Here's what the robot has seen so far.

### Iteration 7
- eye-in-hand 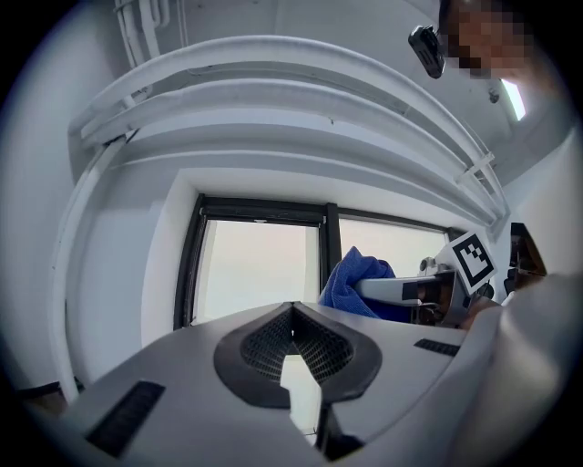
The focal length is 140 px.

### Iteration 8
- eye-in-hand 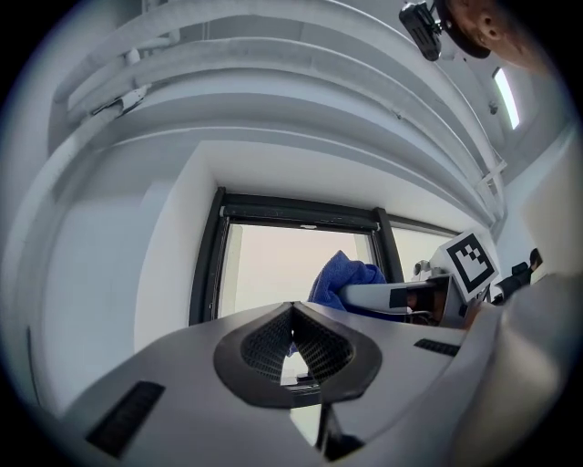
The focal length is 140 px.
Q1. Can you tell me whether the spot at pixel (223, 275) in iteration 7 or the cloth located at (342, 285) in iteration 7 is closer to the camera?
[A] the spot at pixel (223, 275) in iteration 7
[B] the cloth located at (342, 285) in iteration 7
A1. B

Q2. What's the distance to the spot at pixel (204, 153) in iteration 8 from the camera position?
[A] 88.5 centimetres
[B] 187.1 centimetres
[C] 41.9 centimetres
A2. C


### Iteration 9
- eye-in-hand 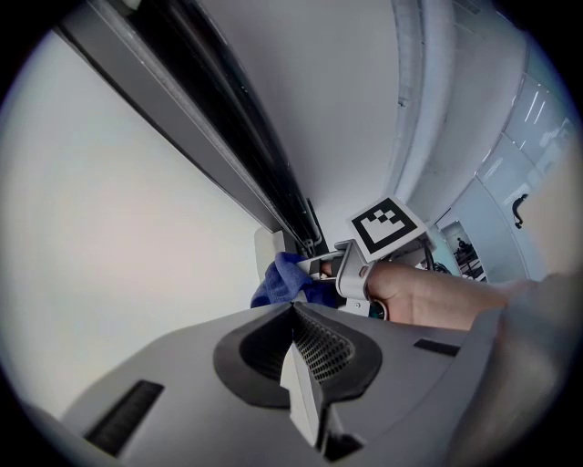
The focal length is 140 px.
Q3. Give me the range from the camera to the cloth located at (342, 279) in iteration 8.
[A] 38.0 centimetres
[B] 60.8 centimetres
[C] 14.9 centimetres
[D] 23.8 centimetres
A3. C

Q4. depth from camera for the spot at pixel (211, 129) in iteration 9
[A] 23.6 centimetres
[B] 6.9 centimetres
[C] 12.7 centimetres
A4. B

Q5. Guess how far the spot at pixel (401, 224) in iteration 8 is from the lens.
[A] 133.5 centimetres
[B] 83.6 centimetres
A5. B

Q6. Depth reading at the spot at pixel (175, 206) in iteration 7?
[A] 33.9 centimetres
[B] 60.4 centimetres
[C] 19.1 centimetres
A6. B

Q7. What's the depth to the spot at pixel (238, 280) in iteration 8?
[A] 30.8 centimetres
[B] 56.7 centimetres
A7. B

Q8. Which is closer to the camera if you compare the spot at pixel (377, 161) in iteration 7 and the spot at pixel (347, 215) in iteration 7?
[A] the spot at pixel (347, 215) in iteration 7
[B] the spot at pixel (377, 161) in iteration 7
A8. B

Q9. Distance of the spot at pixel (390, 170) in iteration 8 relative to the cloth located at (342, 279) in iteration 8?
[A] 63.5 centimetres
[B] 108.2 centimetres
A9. A

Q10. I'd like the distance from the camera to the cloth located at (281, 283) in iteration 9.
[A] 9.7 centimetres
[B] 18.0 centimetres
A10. B

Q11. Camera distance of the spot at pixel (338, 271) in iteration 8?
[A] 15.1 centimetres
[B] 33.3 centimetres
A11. A

